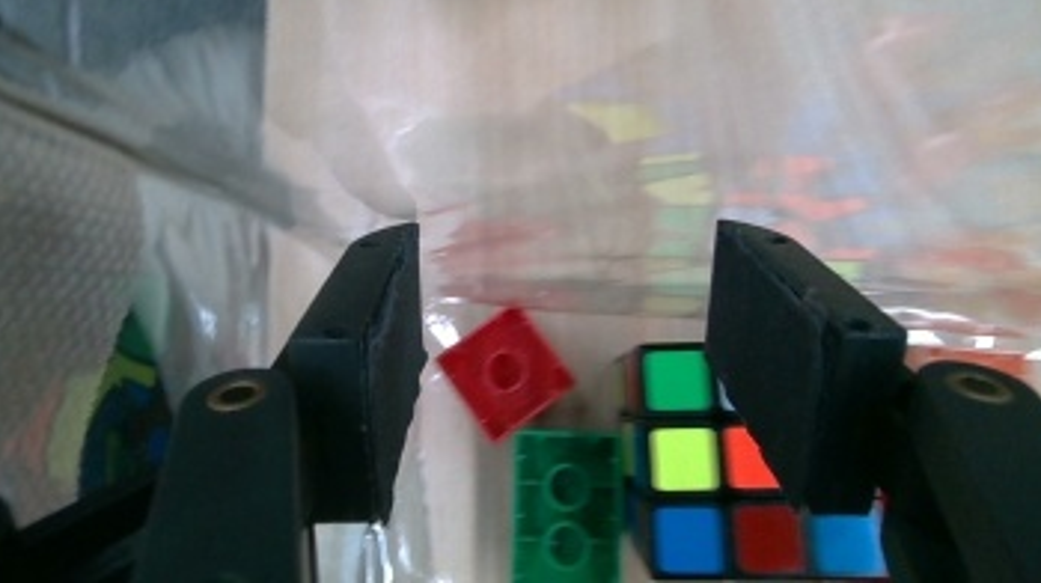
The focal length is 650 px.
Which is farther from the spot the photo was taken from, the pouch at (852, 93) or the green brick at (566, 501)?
That would be the pouch.

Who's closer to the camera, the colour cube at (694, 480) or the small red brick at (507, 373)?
Going with the colour cube.

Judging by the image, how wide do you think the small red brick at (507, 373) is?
It's about 31 millimeters across.

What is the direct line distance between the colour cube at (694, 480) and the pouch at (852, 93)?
It comes to 158 millimeters.

